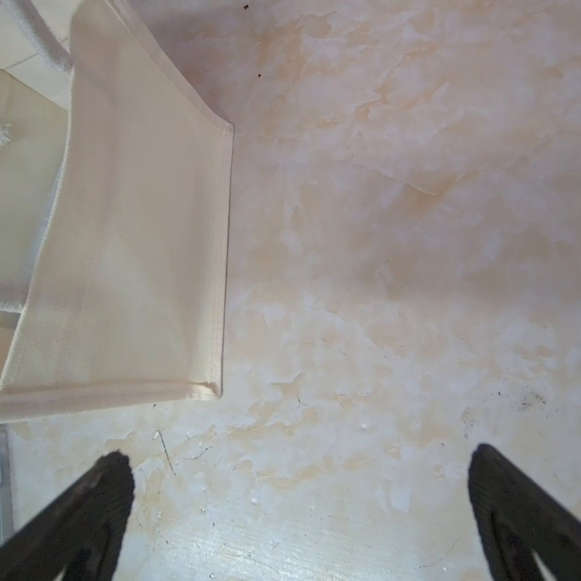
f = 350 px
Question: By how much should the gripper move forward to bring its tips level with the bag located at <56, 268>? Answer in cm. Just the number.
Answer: 9.1

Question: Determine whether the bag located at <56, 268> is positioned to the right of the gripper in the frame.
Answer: Nope

